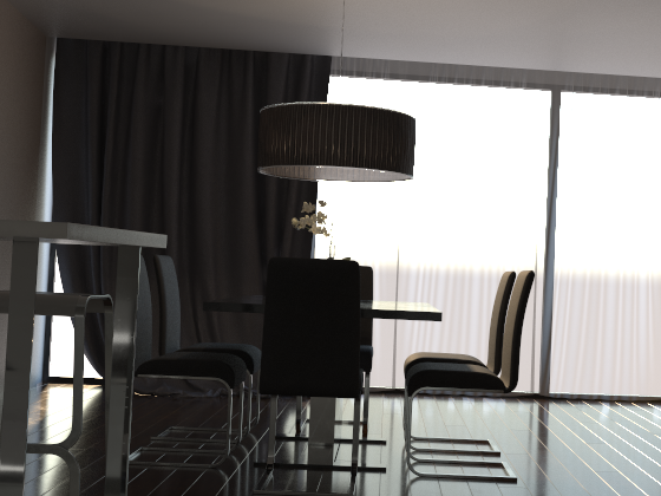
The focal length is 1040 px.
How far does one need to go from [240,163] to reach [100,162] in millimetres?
1030

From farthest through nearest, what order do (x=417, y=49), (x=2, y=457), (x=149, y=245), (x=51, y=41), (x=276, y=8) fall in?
1. (x=51, y=41)
2. (x=417, y=49)
3. (x=276, y=8)
4. (x=149, y=245)
5. (x=2, y=457)

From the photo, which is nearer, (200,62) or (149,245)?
(149,245)

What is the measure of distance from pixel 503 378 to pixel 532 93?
147 inches

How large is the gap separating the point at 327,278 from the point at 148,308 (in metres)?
1.25

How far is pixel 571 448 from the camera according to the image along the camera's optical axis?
5705 mm

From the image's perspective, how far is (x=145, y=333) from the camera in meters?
5.05

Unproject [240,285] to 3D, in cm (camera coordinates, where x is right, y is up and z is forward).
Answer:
(-67, -28, 783)

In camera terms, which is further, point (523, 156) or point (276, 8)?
point (523, 156)

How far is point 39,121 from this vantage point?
24.6 ft

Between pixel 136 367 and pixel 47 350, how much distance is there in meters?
3.34

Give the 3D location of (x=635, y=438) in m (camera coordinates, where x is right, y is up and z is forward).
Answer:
(1.83, -1.15, 6.15)

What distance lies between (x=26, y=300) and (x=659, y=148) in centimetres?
657

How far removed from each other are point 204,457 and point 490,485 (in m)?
1.39

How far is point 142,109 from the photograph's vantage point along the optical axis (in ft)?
25.5

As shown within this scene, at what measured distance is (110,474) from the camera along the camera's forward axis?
10.4 feet

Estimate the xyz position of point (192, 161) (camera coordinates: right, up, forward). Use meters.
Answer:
(-1.02, 0.65, 7.83)

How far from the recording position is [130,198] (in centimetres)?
770

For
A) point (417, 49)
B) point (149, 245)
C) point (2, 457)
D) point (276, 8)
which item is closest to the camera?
point (2, 457)

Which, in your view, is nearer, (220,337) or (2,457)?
(2,457)

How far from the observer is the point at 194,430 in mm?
5873

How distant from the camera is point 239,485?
14.5 feet

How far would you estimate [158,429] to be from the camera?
19.3 feet
